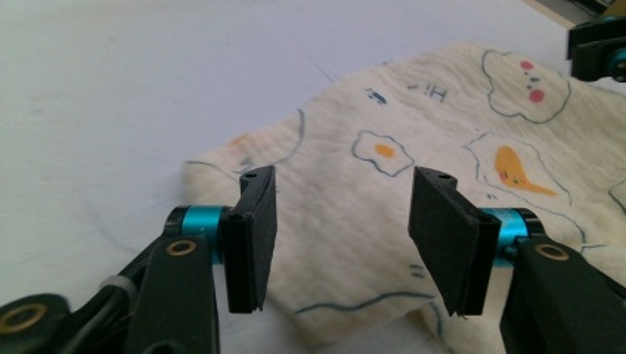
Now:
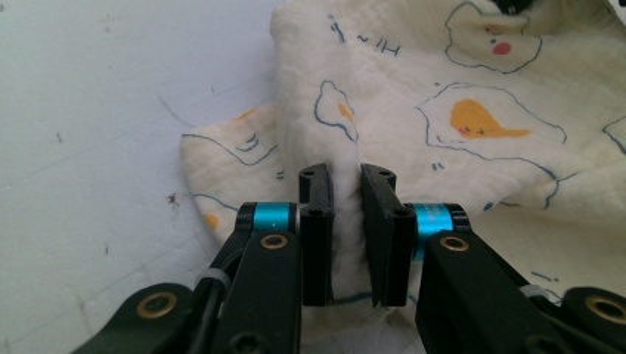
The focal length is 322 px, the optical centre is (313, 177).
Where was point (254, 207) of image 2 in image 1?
on the gripper
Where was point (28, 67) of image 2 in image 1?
out of view
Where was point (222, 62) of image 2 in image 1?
[170, 159]
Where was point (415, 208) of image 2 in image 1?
on the gripper
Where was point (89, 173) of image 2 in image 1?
out of view
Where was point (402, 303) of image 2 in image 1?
on the gripper
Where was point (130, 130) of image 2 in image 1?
[42, 249]
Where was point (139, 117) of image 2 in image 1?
[58, 230]
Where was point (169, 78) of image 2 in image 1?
[103, 178]
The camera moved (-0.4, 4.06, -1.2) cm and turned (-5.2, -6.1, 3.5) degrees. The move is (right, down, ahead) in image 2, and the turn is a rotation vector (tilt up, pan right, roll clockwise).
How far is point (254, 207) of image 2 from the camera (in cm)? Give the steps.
Match in image 1: it moves with the camera, so can't triangulate
Estimated depth ≈ 8.2 cm
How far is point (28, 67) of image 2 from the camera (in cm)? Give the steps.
Match in image 1: out of view, so can't triangulate
Estimated depth ≈ 15.0 cm
